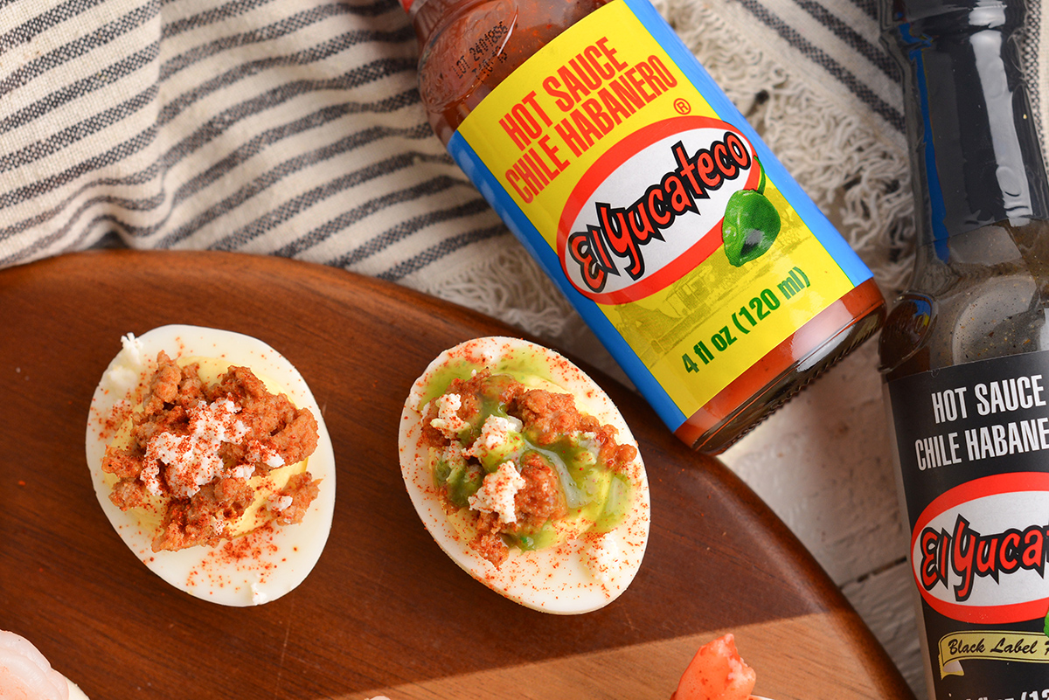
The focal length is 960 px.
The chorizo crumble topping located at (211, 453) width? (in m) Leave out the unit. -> 0.040
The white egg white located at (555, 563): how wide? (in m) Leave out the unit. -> 0.043
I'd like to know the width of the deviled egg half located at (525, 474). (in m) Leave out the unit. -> 0.042
